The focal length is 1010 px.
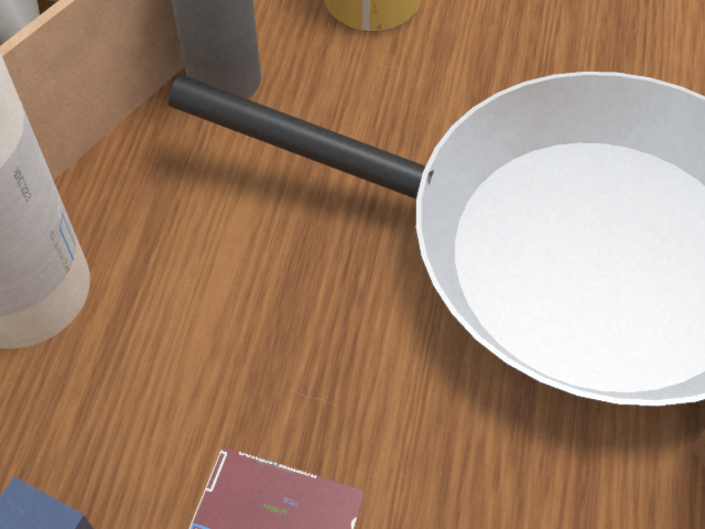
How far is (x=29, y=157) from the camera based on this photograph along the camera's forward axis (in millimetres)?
516

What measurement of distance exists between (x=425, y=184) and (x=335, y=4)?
0.642 feet

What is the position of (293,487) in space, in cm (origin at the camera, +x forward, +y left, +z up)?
(56.6, 3.3, -12.5)

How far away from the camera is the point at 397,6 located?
28.95 inches

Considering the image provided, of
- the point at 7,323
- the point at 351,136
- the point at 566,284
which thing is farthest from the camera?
the point at 351,136

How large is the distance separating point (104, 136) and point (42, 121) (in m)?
0.067

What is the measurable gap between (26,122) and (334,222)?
22.0 centimetres

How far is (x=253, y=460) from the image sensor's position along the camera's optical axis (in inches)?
22.62

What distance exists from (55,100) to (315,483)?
29.3 centimetres

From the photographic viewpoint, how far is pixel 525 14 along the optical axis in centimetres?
76.5

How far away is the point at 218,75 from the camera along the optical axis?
2.247ft

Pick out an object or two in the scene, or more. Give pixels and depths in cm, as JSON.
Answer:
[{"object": "pan", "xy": [581, 227], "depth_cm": 65.7}]

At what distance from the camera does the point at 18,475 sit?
1.869 feet

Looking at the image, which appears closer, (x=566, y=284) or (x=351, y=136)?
(x=566, y=284)

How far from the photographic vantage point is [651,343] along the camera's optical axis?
0.612 meters

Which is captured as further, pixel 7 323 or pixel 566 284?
pixel 566 284

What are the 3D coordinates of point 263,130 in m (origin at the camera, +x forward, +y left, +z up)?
(0.629, 0.056, 0.084)

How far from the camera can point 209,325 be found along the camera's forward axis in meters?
0.622
